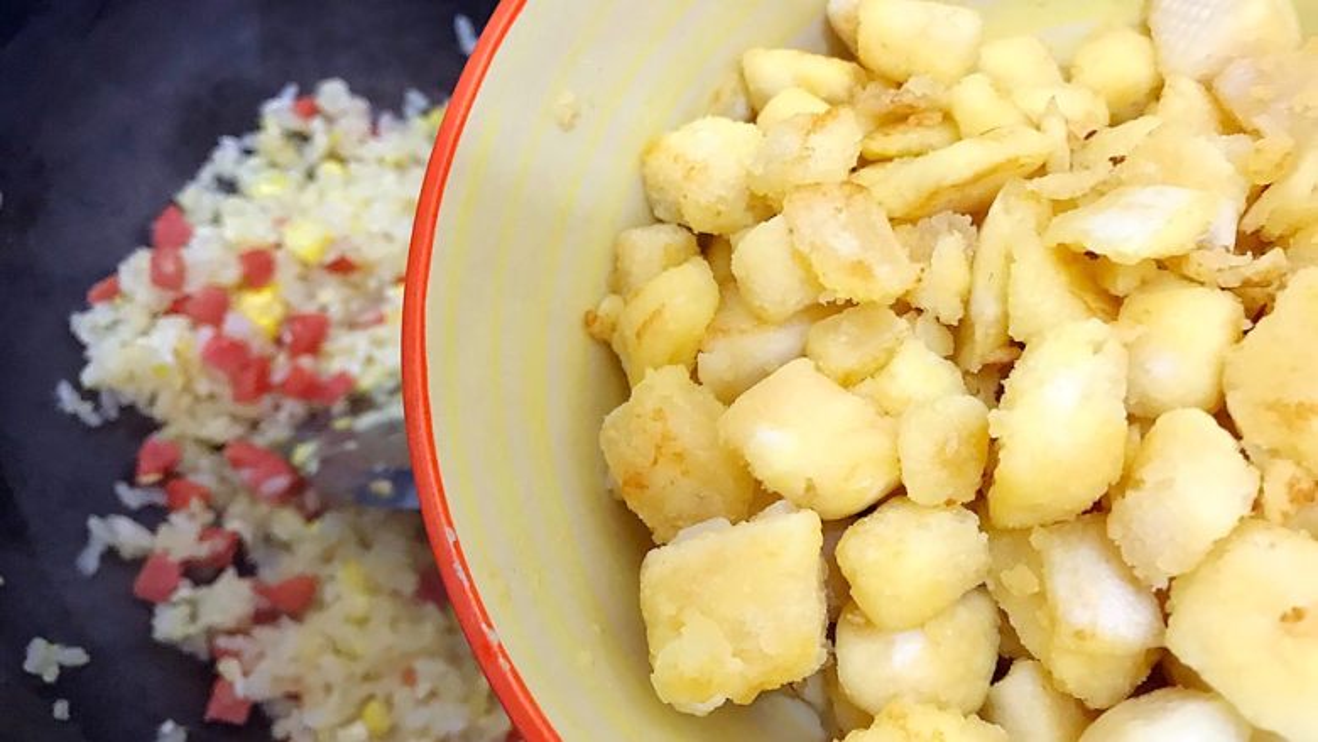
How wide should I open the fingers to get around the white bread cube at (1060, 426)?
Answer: Around 1.5 cm
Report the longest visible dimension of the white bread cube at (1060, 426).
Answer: Around 2.4 cm
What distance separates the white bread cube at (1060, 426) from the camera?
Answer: Around 22.0 cm
